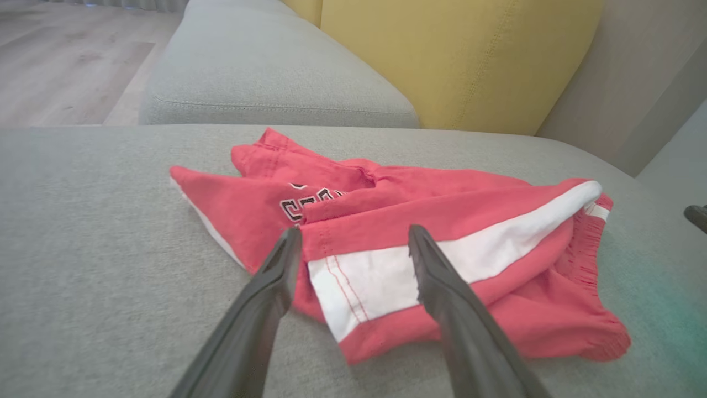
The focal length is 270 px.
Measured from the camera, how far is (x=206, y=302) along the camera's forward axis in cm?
14.4

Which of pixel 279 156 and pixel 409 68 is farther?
pixel 409 68

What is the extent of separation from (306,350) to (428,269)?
89 millimetres

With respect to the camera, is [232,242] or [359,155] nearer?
[232,242]

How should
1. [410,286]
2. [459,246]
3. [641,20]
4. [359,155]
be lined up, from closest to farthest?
1. [410,286]
2. [459,246]
3. [359,155]
4. [641,20]

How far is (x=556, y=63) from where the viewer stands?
0.552 metres

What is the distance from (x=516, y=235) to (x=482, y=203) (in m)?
0.033

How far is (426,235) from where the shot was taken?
9.5 centimetres

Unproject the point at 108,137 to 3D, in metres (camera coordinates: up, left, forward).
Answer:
(0.070, 0.234, 0.250)

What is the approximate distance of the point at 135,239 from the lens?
164 mm

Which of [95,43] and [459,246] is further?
[95,43]

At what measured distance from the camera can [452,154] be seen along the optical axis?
34.5 cm

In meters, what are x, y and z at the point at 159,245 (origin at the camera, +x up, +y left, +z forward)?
(-0.022, 0.119, 0.164)

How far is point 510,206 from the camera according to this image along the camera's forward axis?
0.668 ft

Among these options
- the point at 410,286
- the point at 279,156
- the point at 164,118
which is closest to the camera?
the point at 410,286

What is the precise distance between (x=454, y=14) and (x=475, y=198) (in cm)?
54.5

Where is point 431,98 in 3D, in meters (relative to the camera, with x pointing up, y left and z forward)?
(0.266, -0.185, 0.637)

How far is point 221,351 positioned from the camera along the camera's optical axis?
0.195ft

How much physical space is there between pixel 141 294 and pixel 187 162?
13.2 centimetres

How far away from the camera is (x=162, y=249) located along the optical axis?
0.531 feet

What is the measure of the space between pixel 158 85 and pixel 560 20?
741 millimetres

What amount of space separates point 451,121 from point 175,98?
0.542m

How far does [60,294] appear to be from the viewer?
0.131 meters
